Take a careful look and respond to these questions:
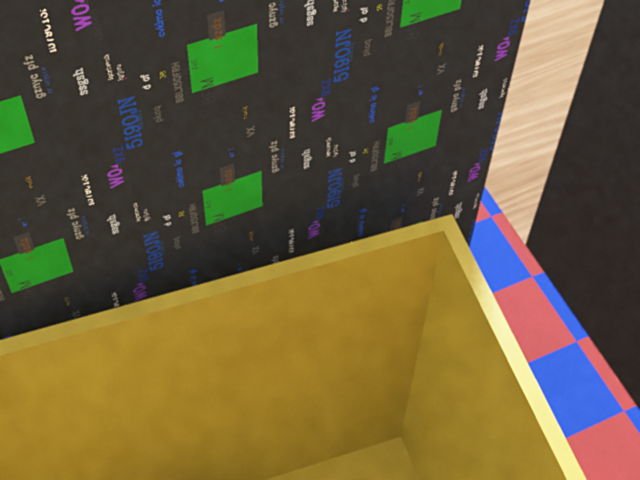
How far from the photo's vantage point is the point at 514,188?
1.65 meters

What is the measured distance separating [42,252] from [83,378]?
2.11 inches

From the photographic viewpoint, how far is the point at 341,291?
37.9 cm

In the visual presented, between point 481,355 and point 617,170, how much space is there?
61.9 centimetres

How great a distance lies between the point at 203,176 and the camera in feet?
1.11

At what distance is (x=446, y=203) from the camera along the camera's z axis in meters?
0.42

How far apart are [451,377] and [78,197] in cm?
15.8

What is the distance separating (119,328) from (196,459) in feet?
0.39

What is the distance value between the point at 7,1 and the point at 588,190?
80.9cm

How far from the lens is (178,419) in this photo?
416mm

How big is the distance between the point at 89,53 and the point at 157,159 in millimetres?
51

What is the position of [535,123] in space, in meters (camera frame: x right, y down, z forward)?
(0.335, -0.181, 1.721)

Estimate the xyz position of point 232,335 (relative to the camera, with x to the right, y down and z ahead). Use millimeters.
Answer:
(-30, 33, 378)

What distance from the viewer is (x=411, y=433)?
486 mm

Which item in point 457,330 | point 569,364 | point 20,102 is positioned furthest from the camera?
point 569,364

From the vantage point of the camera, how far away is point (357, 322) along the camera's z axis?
15.79 inches

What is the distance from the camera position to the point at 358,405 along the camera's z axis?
0.46 m

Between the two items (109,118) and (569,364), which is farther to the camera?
(569,364)

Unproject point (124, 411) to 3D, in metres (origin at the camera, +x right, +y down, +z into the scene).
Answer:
(-0.070, 0.061, 0.396)

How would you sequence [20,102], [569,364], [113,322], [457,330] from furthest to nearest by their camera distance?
[569,364] > [457,330] > [113,322] > [20,102]

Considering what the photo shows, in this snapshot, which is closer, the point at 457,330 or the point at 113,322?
the point at 113,322

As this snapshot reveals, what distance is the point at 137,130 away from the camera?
0.31 metres

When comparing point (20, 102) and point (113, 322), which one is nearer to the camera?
point (20, 102)
